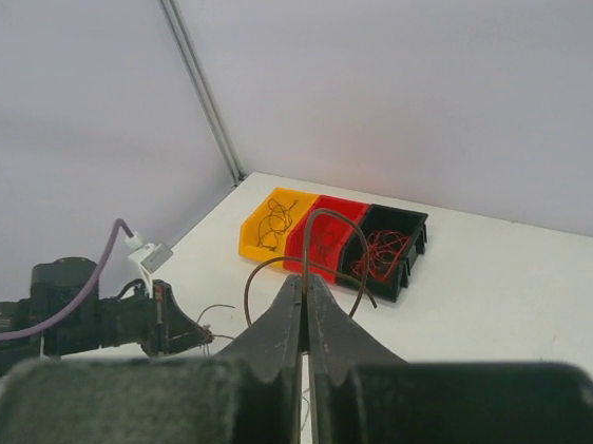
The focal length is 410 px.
Has the surface at (317, 308) got more than 20 cm of space between it and the camera?
nope
What's the distance from my viewpoint to the surface at (115, 29)?
87.0 cm
From the camera's point of view, which is nearer: the surface at (349, 244) or the surface at (305, 136)?
the surface at (349, 244)
What distance is the surface at (421, 52) from the camera at?
70.0 cm
How far is the surface at (355, 47) from me, looking through this camera?
76.6 cm
Estimate depth: the surface at (19, 174).
78.8 cm
